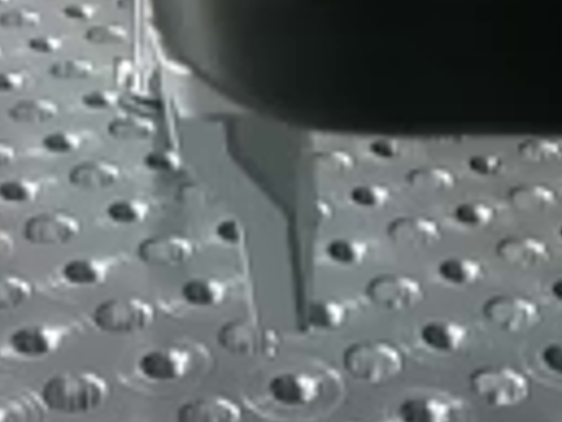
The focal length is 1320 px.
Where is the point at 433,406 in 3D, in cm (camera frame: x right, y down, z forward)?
(2.3, 2.9, 19.7)

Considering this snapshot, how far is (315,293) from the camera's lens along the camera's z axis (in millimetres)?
221

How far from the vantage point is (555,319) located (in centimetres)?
21.7

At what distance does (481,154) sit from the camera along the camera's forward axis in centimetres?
26.6

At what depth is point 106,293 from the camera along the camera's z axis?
0.713ft

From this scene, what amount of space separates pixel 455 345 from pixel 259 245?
0.172ft

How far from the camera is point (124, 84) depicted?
0.926 ft

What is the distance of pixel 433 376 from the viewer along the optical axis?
20.3cm

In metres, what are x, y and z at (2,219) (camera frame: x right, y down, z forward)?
(-0.048, 0.002, 0.235)

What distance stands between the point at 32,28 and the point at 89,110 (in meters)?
0.042

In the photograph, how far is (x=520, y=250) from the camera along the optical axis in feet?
0.779

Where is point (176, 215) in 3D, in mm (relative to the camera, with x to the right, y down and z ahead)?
(-18, 1, 240)

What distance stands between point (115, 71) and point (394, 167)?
0.221ft

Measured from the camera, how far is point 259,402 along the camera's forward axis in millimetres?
196

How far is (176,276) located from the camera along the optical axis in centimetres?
22.2
